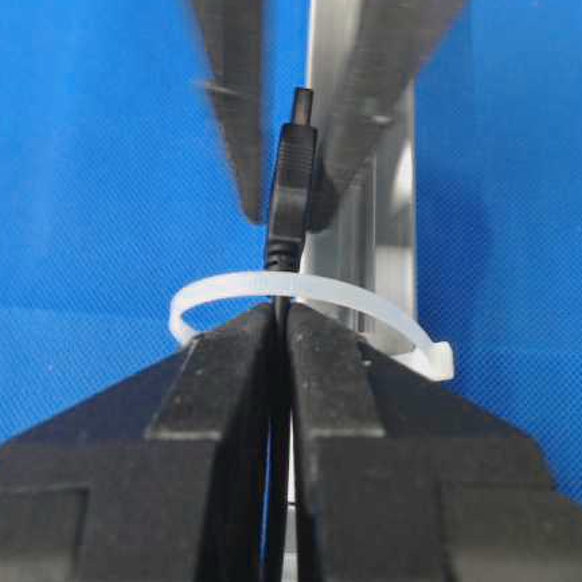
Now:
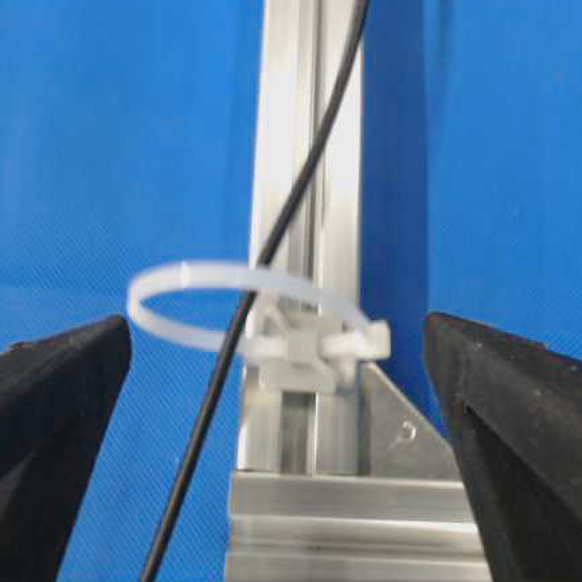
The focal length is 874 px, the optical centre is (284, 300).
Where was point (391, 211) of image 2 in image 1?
[446, 227]
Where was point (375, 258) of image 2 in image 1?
[430, 277]
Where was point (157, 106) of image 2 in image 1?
[196, 122]
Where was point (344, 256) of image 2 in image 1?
[400, 272]
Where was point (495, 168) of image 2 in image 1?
[557, 181]
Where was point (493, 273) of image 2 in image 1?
[560, 292]
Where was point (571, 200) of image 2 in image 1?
out of view
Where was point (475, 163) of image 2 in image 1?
[535, 175]
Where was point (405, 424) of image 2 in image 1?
hidden
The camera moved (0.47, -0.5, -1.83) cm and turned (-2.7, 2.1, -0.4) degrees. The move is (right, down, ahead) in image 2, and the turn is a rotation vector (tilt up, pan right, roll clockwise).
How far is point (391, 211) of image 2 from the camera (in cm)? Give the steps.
Match in image 1: (446, 227)
Lens distortion: small
With the camera's turn undone = (446, 227) rotated by (2.7, -2.1, 0.4) degrees = (414, 187)
Shift in y = 187 - 211 = -24 px
Pixels from centre = 187 - 300 = -113 px
Depth = (focal length * move down - pixels from centre * move ahead) / shift = (874 * (-0.5) - (-113) * (-1.83)) / (-24) = (-437 - 206.79) / (-24) = -643.79 / (-24) = 26.8 cm
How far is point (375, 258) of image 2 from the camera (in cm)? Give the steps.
Match in image 1: (430, 277)
Lens distortion: small
With the camera's turn undone = (430, 277) rotated by (2.7, -2.1, 0.4) degrees = (398, 237)
Shift in x = 398 - 375 = 23 px
Pixels from centre = 398 - 284 = 114 px
Depth = (focal length * move right - pixels from centre * move ahead) / shift = (874 * 0.47 - 114 * (-1.83)) / 23 = (410.78 - (-208.62)) / 23 = 619.4 / 23 = 26.9 cm
